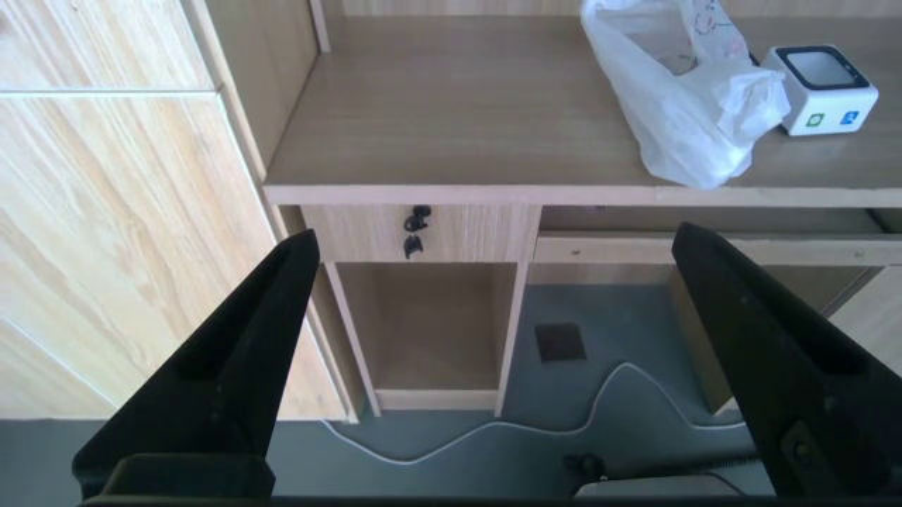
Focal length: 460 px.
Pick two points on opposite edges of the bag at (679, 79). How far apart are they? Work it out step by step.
True size ≈ 15.3 cm
Endpoints: (621, 106), (747, 50)
Size in pixels = √((747 − 621)² + (106 − 50)²) = 138 px
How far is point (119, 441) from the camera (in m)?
0.069
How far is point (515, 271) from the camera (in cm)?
65.2
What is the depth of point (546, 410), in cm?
101.7
